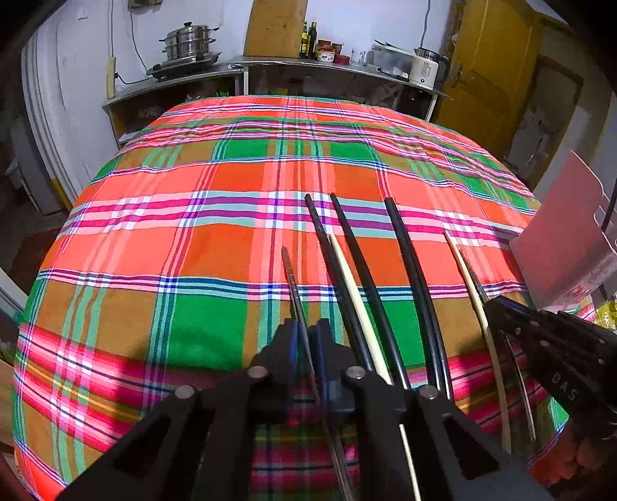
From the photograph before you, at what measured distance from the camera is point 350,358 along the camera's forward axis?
88 mm

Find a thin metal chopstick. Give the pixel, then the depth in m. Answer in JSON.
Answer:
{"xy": [290, 277], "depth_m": 0.142}

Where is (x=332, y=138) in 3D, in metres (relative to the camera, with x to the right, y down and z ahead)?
(0.033, -0.150, 0.251)

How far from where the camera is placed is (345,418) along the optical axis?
65 millimetres

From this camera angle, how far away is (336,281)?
144mm

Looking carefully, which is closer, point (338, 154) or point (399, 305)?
point (399, 305)

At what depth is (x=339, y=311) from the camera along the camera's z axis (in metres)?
0.134

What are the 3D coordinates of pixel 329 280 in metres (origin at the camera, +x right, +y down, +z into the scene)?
(0.015, 0.010, 0.145)

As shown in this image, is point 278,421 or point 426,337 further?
point 426,337

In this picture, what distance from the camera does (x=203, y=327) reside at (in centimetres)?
11.8

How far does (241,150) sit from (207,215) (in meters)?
0.100

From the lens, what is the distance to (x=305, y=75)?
1061 millimetres

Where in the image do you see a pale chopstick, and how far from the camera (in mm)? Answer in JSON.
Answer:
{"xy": [467, 278], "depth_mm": 157}

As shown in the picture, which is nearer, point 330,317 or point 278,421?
point 278,421

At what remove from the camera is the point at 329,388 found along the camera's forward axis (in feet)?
0.239

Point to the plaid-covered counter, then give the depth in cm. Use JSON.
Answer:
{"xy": [154, 231], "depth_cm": 15.0}

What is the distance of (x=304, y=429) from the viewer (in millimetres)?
95

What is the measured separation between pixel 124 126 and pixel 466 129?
211.3cm

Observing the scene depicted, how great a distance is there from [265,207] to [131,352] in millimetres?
136

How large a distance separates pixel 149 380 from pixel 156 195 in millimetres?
153
